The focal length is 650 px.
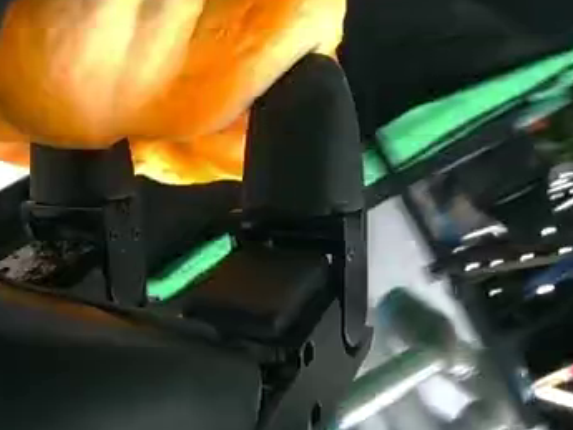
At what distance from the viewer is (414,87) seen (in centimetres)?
85.6

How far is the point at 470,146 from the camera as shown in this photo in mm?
1459

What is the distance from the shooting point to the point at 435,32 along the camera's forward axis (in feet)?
2.832

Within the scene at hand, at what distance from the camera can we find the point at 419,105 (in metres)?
0.854

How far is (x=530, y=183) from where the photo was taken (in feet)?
11.154

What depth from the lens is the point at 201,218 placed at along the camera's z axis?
77.0 cm

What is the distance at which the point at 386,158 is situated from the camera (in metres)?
0.876

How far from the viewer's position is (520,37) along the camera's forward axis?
34.06 inches

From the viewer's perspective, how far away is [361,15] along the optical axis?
87.3cm
